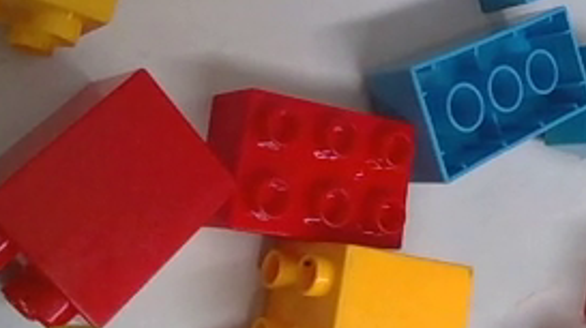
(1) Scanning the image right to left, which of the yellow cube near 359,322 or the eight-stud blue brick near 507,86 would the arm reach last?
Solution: the yellow cube
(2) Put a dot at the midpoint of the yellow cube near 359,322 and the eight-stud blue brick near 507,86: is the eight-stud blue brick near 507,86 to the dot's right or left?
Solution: right
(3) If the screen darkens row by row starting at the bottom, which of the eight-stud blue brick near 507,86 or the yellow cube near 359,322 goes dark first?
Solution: the yellow cube
